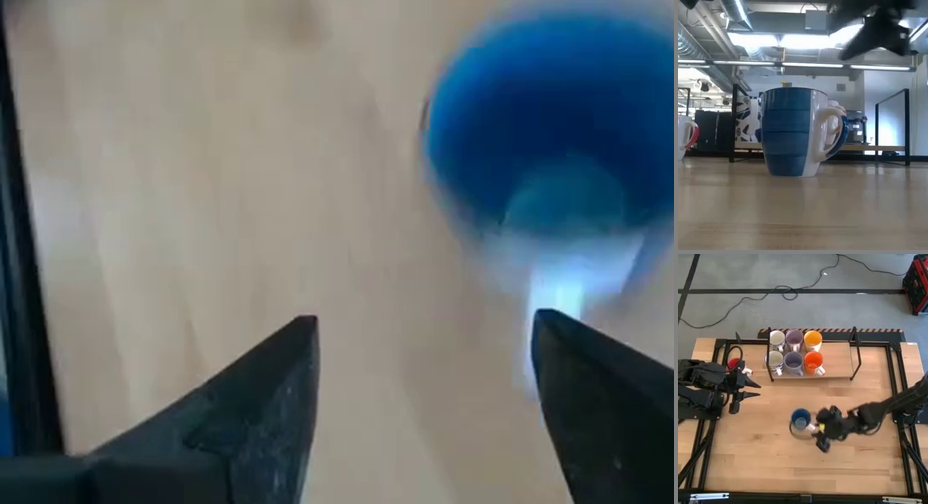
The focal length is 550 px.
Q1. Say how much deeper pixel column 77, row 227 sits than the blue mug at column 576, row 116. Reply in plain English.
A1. Looks like 0.147 m.

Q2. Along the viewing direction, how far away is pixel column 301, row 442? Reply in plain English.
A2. That's 0.087 m.

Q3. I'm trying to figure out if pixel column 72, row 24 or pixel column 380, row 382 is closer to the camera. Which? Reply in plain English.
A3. The closer one is pixel column 380, row 382.

